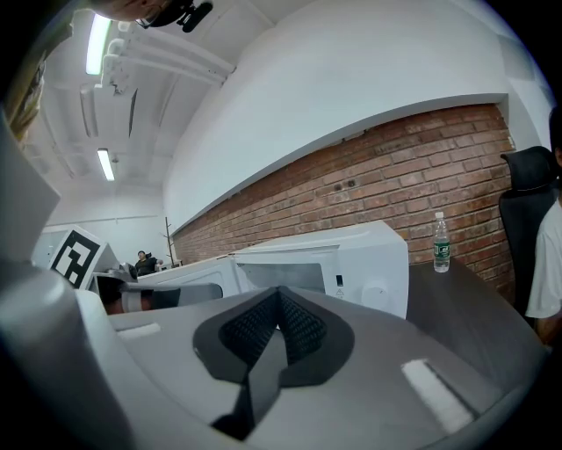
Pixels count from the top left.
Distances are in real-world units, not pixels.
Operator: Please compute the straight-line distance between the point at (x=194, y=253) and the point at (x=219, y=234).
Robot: 113.4 cm
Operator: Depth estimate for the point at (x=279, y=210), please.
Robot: 88.1 cm
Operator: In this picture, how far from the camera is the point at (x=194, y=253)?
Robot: 203.3 cm
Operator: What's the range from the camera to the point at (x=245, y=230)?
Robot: 111.3 cm
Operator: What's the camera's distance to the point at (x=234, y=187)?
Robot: 96.1 cm
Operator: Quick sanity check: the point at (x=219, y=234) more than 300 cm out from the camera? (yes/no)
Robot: no
